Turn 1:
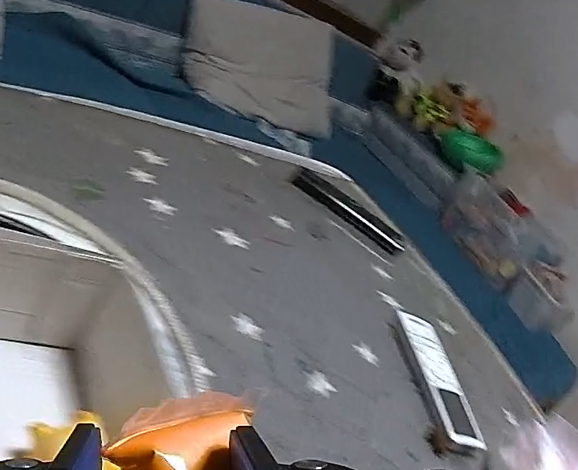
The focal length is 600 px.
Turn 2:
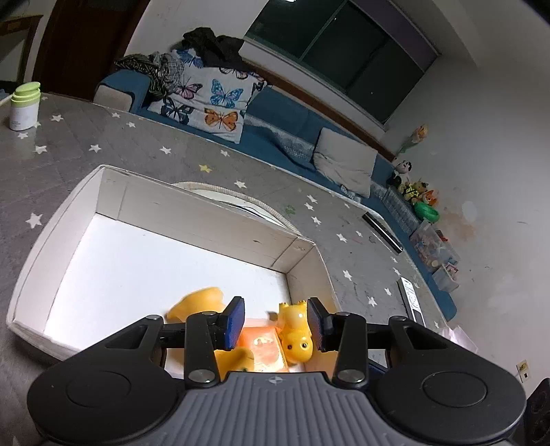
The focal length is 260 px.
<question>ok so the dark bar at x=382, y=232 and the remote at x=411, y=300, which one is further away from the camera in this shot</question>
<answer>the dark bar</answer>
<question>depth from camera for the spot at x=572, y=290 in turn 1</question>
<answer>about 2.05 m</answer>
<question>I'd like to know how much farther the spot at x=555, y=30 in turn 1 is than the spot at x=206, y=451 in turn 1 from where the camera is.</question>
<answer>about 2.04 m</answer>
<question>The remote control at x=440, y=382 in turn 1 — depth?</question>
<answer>about 0.52 m</answer>
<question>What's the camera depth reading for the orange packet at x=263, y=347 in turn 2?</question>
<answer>about 0.23 m</answer>
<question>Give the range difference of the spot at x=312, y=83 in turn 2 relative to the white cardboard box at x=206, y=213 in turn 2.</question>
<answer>about 1.91 m</answer>
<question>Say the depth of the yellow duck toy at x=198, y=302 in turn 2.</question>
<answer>about 0.20 m</answer>
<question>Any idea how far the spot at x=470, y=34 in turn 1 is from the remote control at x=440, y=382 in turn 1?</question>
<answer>about 2.31 m</answer>
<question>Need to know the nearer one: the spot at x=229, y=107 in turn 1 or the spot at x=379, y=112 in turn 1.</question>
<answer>the spot at x=229, y=107 in turn 1</answer>
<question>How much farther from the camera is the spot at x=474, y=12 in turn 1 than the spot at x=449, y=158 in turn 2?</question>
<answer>0.46 m</answer>
